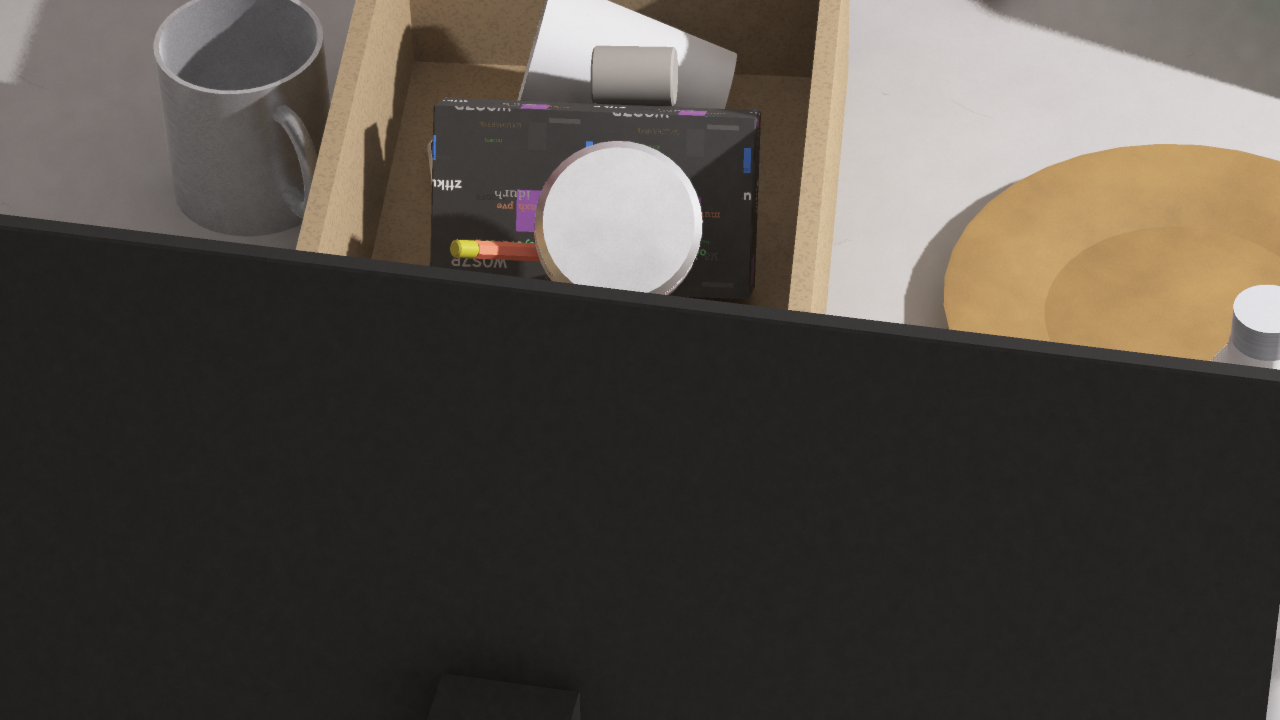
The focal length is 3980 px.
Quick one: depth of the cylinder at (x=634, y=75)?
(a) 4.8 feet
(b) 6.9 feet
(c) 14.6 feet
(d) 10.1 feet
b

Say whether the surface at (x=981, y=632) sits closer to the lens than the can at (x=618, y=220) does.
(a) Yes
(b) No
a

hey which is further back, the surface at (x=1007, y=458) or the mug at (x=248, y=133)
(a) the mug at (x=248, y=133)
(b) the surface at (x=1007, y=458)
a

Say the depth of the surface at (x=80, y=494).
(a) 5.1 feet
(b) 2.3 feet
a

